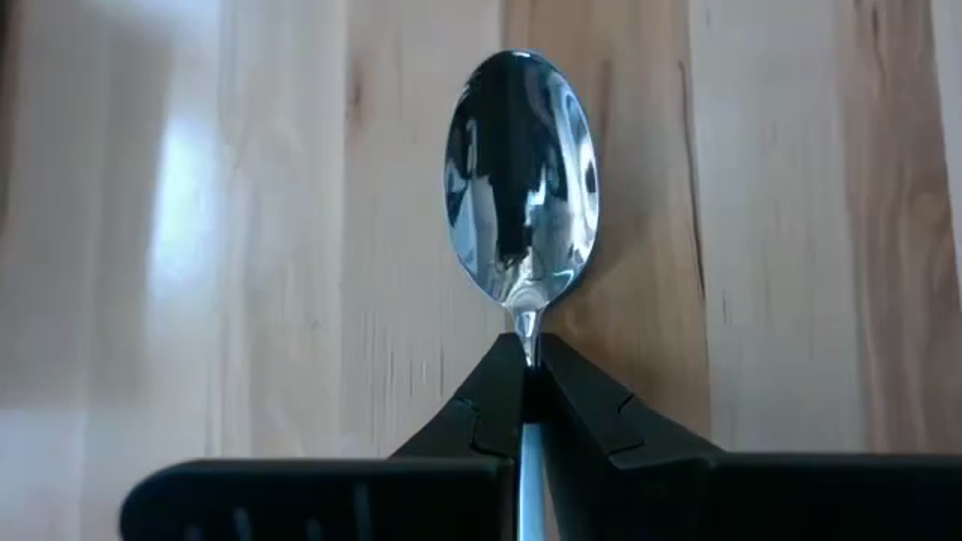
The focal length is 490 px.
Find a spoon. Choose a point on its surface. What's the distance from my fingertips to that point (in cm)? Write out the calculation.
Where the fingertips would meet: at (529, 360), depth ≈ 11.0 cm
Spoon: at (519, 157), depth ≈ 9.8 cm
Forward = object depth - fingertip depth = 9.8 - 11.0 = -1.2 cm
Right of the fingertips ≈ -0.3 cm
Down from the fingertips ≈ -4.3 cm
Straight-line distance = sqrt(forward^2 + right^2 + down^2) = sqrt((-1.2)^2 + (-0.3)^2 + (-4.3)^2) = 4.5 cm
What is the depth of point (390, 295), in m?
0.12
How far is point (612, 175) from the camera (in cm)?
10.6
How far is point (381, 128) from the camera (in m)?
0.12
